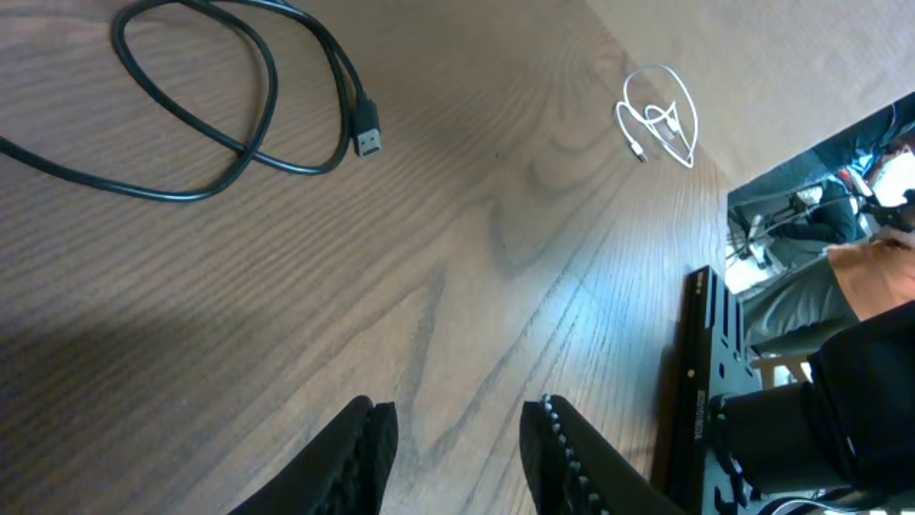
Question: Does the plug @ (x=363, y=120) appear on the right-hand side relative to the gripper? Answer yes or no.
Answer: no

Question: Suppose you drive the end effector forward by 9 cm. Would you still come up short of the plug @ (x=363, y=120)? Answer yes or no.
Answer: yes

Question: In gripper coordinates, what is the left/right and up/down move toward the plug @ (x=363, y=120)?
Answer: left by 5.6 cm, up by 2.5 cm

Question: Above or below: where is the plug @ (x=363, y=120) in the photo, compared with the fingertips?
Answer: above

